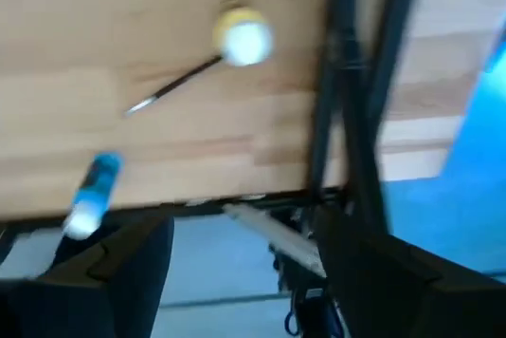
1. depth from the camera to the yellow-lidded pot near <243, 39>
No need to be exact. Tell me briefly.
Somewhere near 8 inches.
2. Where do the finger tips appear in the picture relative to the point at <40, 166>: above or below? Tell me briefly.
In the picture, the finger tips are below the point at <40, 166>.
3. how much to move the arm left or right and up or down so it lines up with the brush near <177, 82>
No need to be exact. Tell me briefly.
Adjust 2 inches left and 1 inch up.
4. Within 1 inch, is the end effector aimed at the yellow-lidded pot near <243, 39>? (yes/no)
no
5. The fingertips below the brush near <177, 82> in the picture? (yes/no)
Yes.
